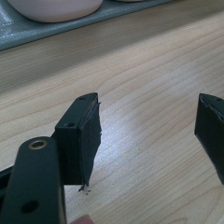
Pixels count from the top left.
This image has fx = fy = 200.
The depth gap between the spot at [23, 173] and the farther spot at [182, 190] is 8.1 cm.
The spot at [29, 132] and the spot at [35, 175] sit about 10.1 cm from each other.
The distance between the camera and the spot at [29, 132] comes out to 15.7 cm.
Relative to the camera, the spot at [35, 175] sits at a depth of 6.3 cm.
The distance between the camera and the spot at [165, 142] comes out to 16.3 cm.
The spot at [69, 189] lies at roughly 14.0 cm from the camera.
